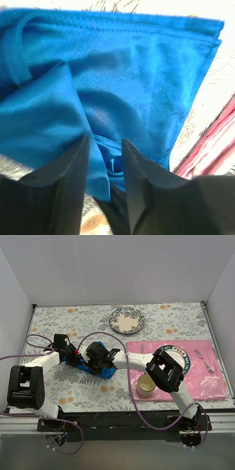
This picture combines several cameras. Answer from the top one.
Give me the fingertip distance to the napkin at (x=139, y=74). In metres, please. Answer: 0.066
